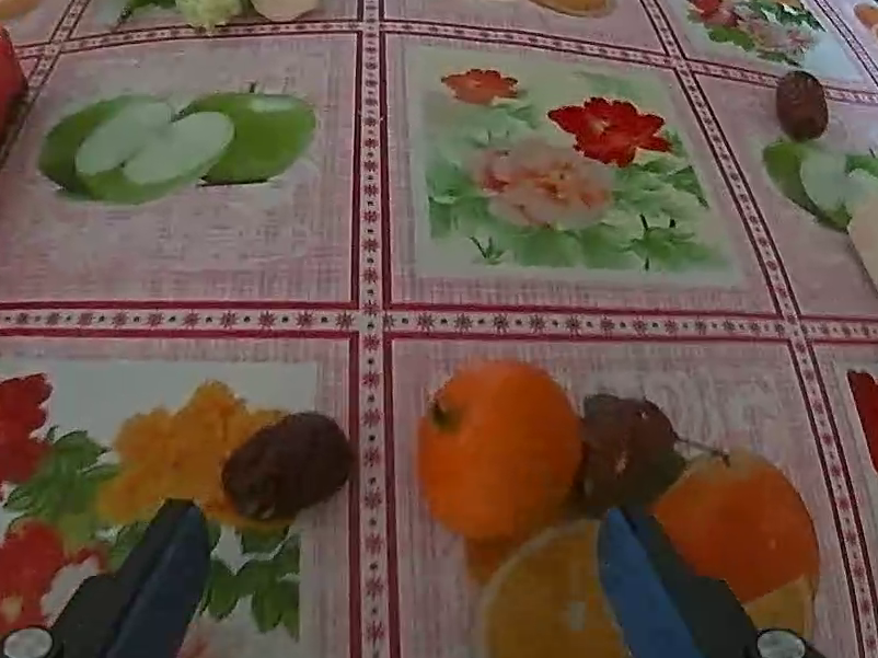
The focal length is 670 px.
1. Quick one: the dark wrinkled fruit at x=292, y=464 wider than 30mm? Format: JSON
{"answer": false}
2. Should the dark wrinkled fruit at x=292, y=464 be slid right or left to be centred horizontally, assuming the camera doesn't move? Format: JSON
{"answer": "right"}
